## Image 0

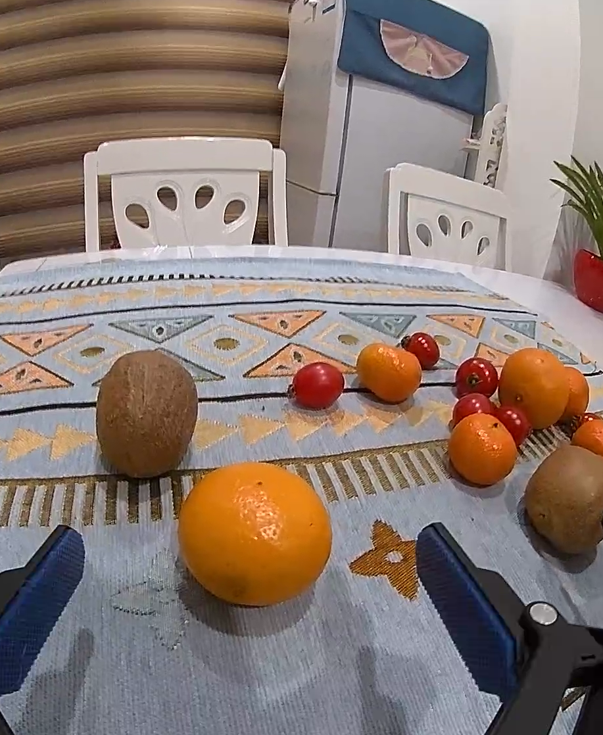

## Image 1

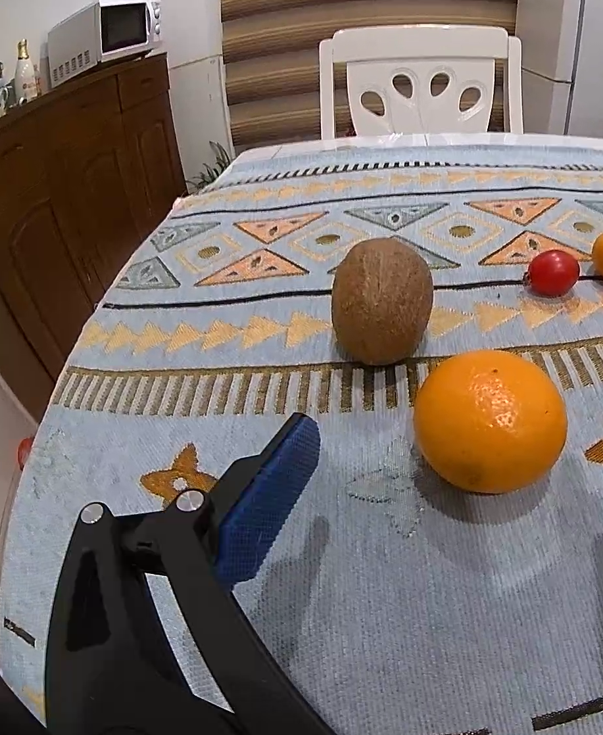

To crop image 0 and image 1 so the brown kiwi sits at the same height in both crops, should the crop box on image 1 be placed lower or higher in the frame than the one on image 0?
higher

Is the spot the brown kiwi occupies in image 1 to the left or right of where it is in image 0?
right

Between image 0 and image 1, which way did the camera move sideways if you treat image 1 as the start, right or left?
right

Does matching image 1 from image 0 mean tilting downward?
yes

